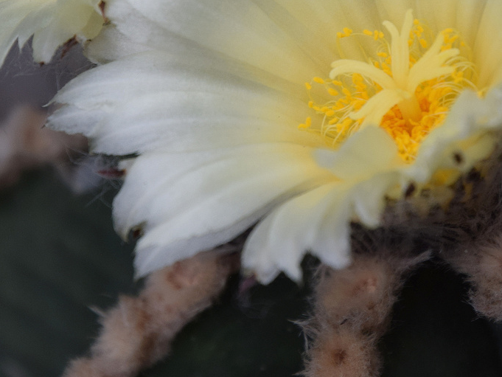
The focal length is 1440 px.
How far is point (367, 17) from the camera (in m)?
0.123
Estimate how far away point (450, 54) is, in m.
0.114
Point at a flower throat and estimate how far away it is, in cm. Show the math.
Pixel: (391, 85)
Edge pixels: (304, 123), (465, 60)
Size in pixels = sqrt((465 - 304)^2 + (123 - 60)^2) = 173 px
Physical size ≈ 1.4 cm
Distance from the camera = focal length * physical size / size in pixels = 1440 * 1.4 / 173 = 11.7 cm
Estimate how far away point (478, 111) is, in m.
0.100
